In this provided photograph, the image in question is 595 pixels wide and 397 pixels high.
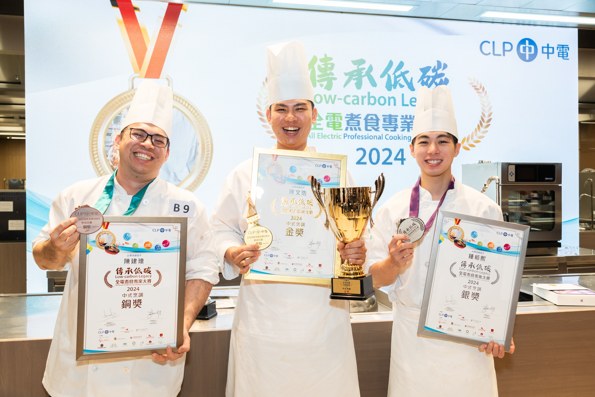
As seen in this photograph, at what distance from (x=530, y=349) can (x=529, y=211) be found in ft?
9.31

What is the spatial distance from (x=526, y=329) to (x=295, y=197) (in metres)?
1.42

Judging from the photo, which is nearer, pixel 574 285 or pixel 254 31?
pixel 574 285

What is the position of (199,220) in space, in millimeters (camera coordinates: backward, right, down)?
(-1606, -372, 82)

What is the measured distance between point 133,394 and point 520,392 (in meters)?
1.86

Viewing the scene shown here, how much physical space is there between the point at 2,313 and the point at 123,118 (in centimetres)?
250

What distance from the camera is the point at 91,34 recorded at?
4188 mm

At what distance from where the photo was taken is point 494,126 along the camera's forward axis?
514cm

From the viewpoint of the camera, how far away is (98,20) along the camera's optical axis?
420 centimetres

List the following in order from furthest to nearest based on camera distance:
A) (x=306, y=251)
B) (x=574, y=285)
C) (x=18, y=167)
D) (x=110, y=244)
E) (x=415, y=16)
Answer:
(x=18, y=167), (x=415, y=16), (x=574, y=285), (x=306, y=251), (x=110, y=244)

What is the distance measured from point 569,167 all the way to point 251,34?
4309 millimetres

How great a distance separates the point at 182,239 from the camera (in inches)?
56.6

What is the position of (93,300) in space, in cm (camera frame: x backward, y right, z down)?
(-135, -65, 33)

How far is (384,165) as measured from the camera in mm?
4824

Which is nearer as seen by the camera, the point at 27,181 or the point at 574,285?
the point at 574,285

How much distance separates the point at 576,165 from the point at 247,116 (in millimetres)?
4243

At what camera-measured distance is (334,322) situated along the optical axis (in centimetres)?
171

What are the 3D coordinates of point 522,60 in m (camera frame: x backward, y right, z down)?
(-5.21, 2.78, -1.71)

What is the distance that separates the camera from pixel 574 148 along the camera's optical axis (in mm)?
5418

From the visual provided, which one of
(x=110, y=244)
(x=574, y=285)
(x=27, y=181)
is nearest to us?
(x=110, y=244)

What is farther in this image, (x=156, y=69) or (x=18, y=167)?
(x=18, y=167)

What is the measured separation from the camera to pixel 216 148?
4477 mm

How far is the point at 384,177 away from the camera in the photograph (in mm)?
1387
